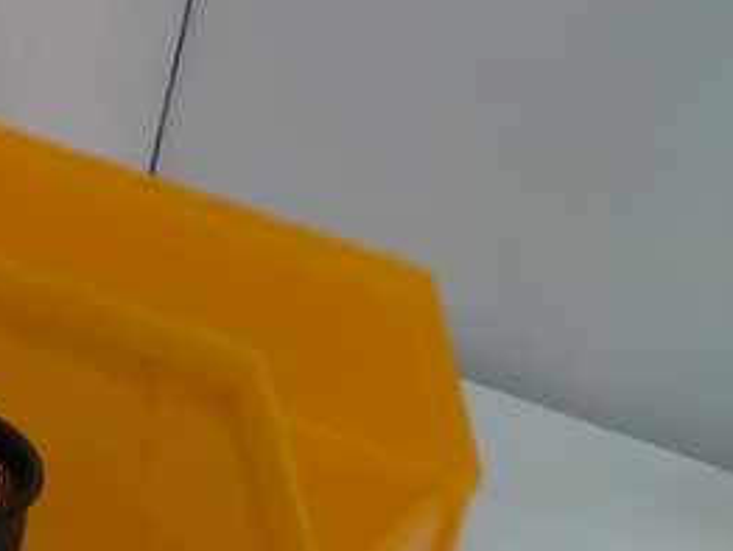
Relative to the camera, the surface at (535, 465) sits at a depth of 780 mm.
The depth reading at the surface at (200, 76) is 914 mm.
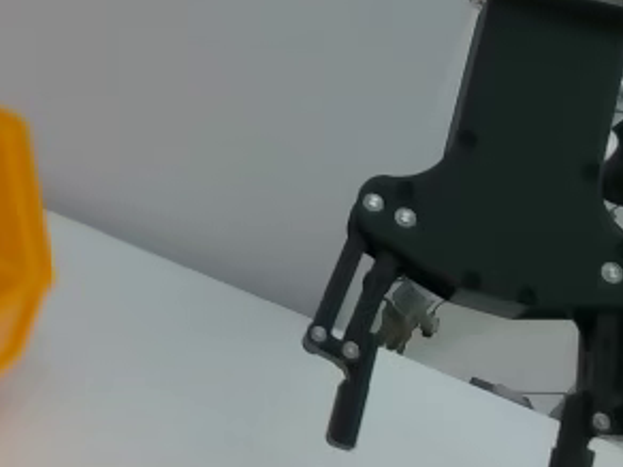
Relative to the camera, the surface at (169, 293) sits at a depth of 793 mm.
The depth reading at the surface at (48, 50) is 856 mm.
